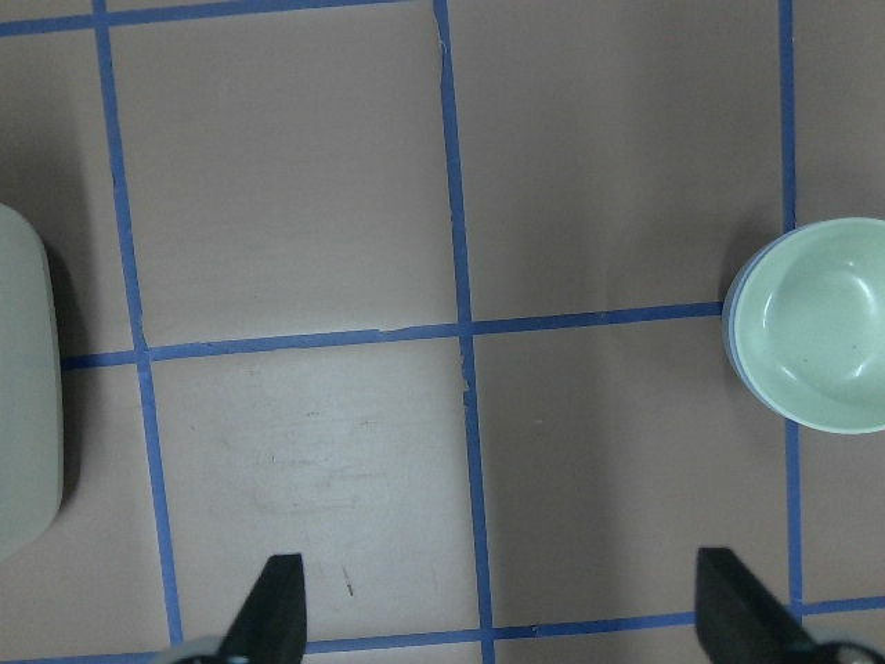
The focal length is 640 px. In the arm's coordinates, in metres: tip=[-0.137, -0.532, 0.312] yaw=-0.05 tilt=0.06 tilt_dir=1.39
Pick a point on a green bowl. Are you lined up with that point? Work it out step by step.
Green bowl: at (812, 325)
Going straight down, the gripper lands at: (463, 389)
Offset right in the picture ≈ 0.255 m
Offset up in the picture ≈ 0.044 m
Picture right, in the arm's axes = (cos(yaw), sin(yaw)) = (cos(-0.05), sin(-0.05)) = (0.999, -0.050)
Picture up, in the arm's axes = (-sin(yaw), cos(yaw)) = (0.050, 0.999)
Move = offset right · picture right + offset up · picture up = 0.255 · (0.999, -0.050) + 0.044 · (0.050, 0.999) = (0.257, 0.031) m
Target = tip + move = (-0.137, -0.532) + (0.257, 0.031) = (0.120, -0.501) m
Length of the move = √(0.257² + 0.031²) = 0.259 m
Lined up (within 0.02 m)? 0.259 ≥ 0.02, so no
